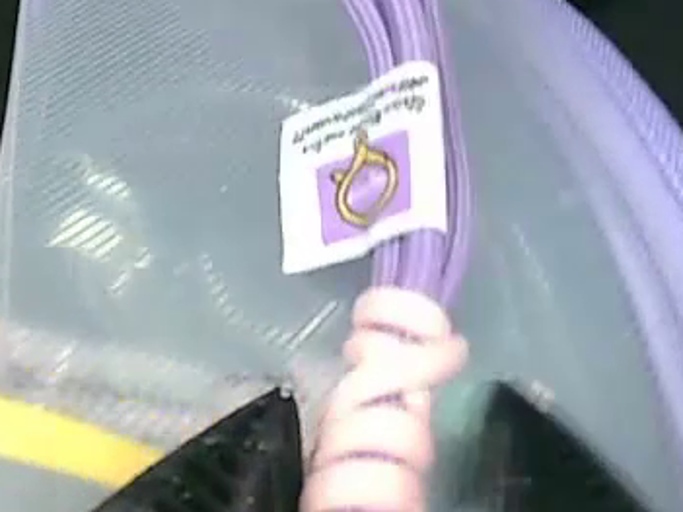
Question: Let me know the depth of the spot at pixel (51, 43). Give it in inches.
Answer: 10.1 inches

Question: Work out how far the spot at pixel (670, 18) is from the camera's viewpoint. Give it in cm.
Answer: 29.8 centimetres

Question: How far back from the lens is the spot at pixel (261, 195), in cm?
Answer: 25.3 centimetres

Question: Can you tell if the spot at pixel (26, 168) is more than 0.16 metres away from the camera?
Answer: Yes

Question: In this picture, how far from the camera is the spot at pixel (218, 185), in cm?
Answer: 25.4 centimetres

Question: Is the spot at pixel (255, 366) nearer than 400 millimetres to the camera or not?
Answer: Yes

